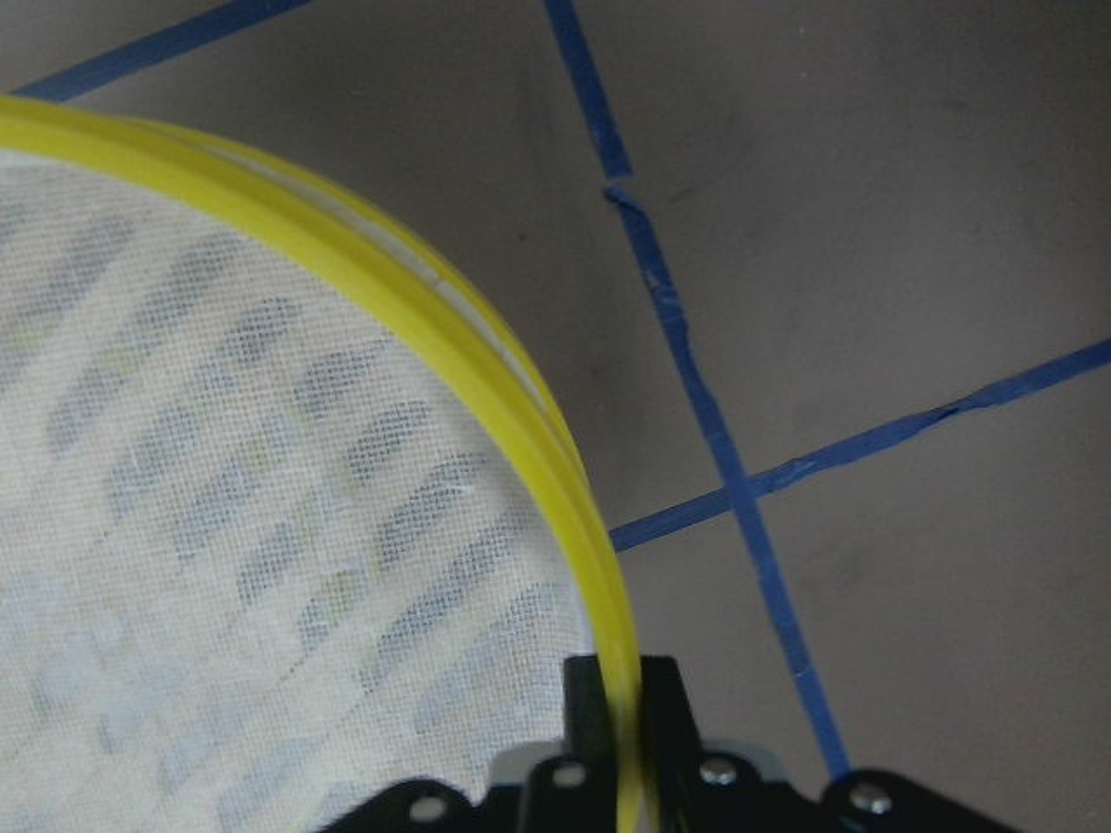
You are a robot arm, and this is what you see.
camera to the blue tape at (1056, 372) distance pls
12.6 inches
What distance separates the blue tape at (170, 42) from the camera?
11.2 inches
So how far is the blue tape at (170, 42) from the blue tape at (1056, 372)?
14.0 inches
